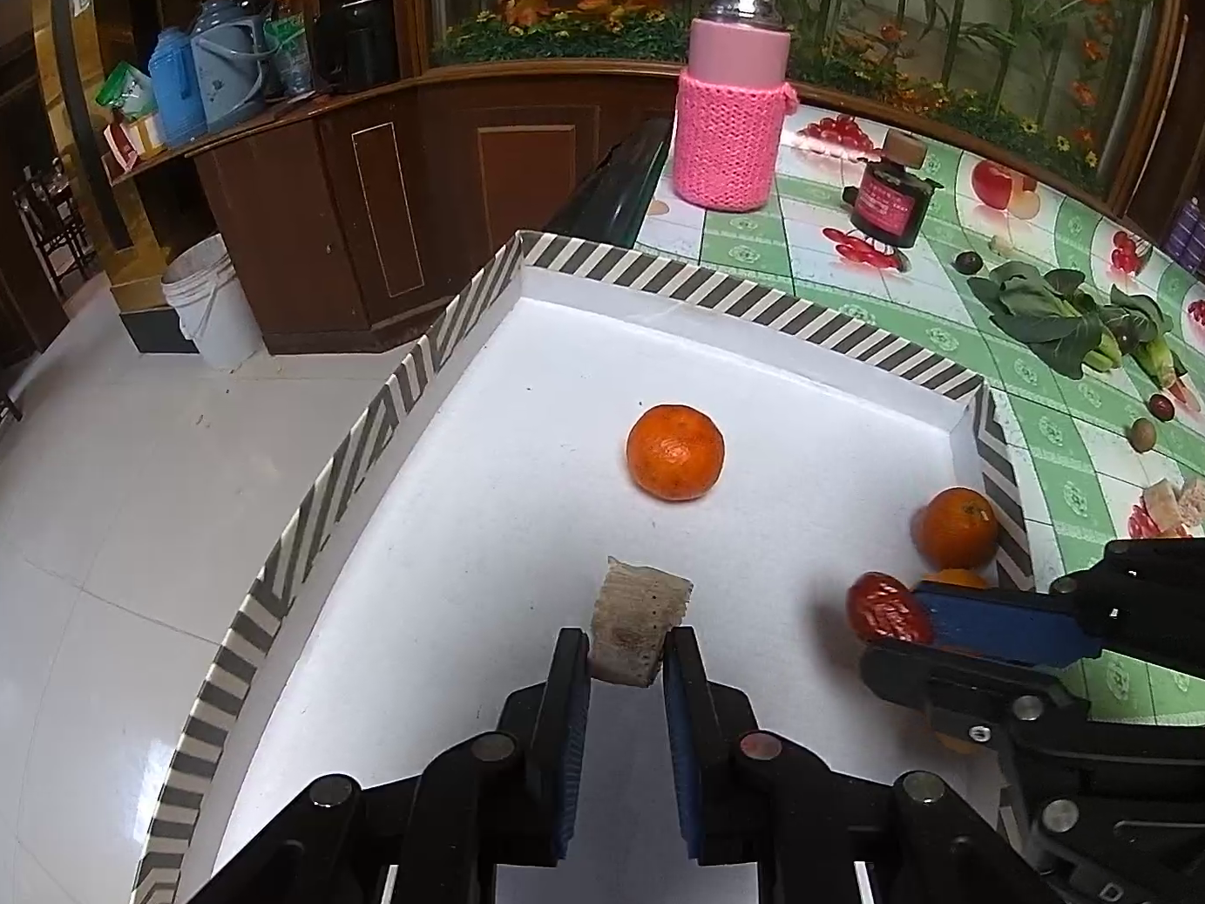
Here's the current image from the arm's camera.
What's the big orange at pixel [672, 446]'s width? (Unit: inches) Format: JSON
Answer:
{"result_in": 1.2}
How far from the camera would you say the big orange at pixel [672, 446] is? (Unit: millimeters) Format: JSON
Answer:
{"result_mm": 167}
